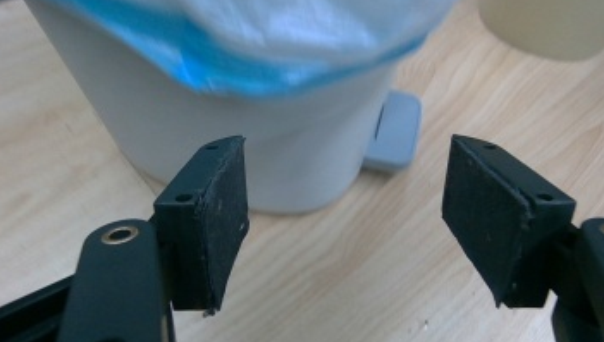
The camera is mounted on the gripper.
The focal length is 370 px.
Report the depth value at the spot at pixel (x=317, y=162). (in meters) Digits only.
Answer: 0.205
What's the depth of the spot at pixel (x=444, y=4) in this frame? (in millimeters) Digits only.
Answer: 120
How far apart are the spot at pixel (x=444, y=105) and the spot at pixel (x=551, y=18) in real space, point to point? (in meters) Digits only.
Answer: 0.138
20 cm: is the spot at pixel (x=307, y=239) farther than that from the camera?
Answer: yes
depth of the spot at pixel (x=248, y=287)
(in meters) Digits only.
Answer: 0.221
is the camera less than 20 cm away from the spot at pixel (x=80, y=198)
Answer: no
